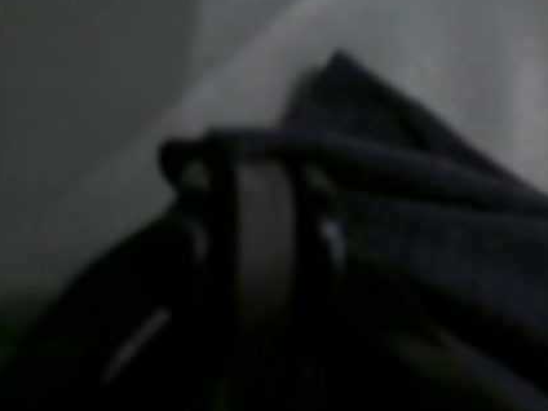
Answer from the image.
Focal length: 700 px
**How far from the camera would you say point (102,26) is?**
It's 211 mm away.

**How far is point (102,26) to point (527,14)?**
roughly 136 mm

**Could you check if point (527,14) is closer to the camera than 600 mm? True or false?**
True.

**Straight-line distance, point (96,63) to point (45,287)?**
Roughly 68 mm.

